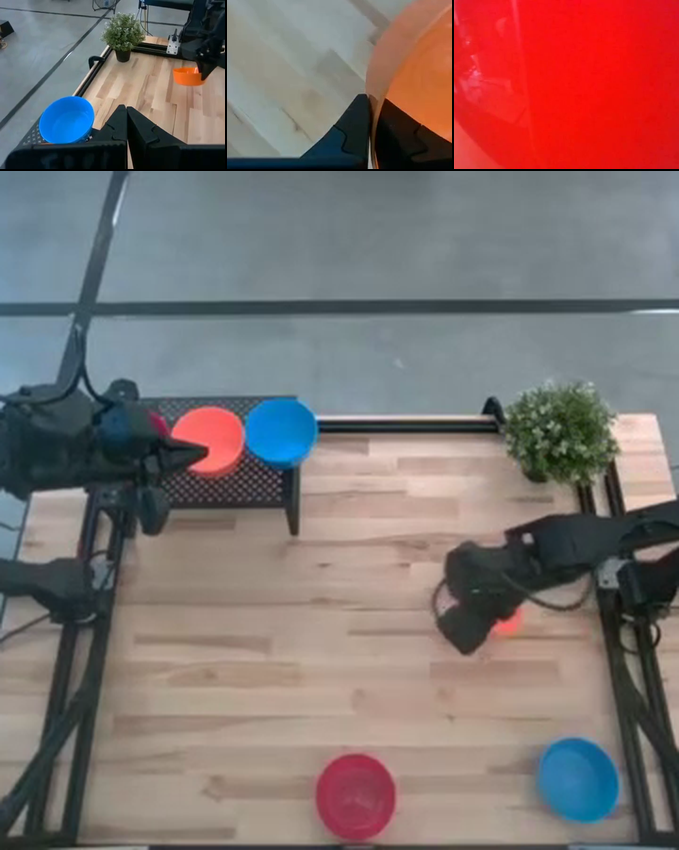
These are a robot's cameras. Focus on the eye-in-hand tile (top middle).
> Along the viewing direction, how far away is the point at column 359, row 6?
The point at column 359, row 6 sits about 208 mm away.
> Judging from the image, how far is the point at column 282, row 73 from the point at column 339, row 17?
Close to 85 mm.
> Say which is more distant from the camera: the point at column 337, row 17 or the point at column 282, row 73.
My answer is the point at column 282, row 73.
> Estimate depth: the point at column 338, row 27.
220 mm or so.
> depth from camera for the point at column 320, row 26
225 mm from the camera.
